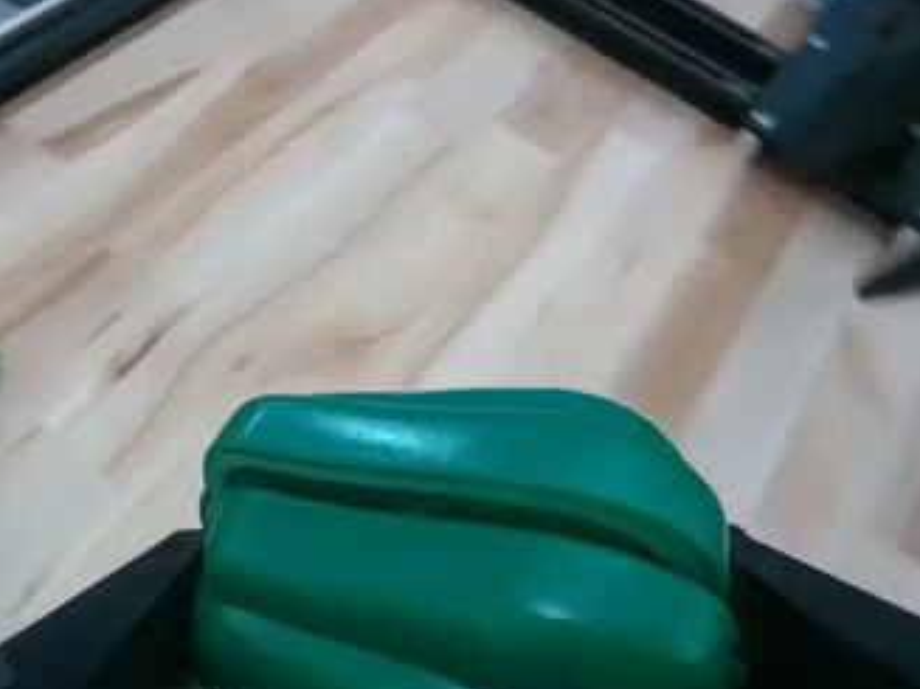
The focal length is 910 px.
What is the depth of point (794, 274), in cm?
49.8
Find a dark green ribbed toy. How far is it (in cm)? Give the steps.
Pixel: (465, 634)
Endpoints: (198, 645), (735, 645)
Size in pixels = 735 - 198 = 537 px
Actual size ≈ 5.1 cm
Depth = focal length * actual size / size in pixels = 910 * 5.1 / 537 = 8.6 cm
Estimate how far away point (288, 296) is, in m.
0.421
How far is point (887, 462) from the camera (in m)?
0.441
